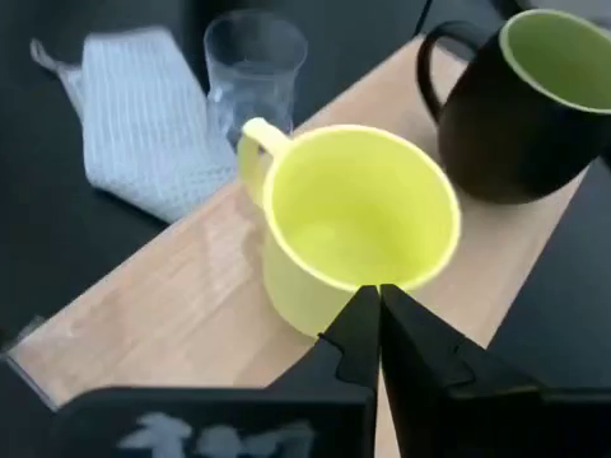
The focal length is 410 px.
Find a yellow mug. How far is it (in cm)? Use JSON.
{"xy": [354, 229], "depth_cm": 25.5}
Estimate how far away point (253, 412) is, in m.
0.035
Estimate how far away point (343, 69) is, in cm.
42.3
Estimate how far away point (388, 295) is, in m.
0.096
